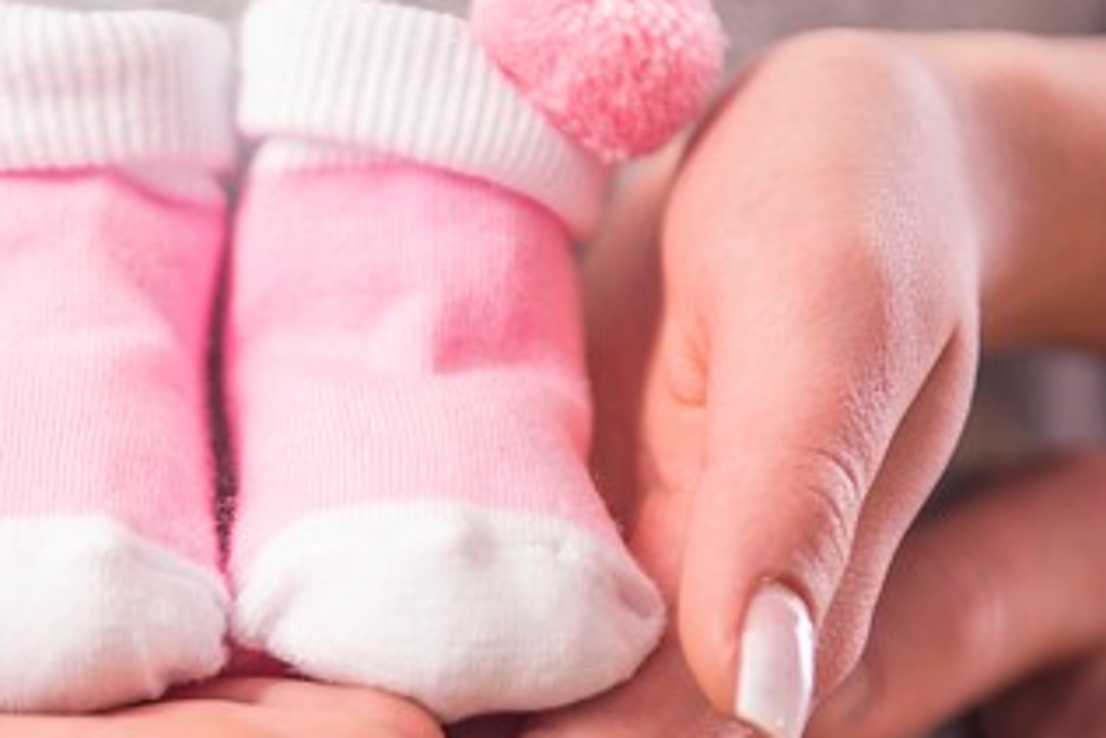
What is the maximum extent of the pink knit sock at 414,372? Roughly is fine.
4 inches
Give the depth of the pink knit sock at 414,372 relative to the camera. Roughly is fine.
18 inches
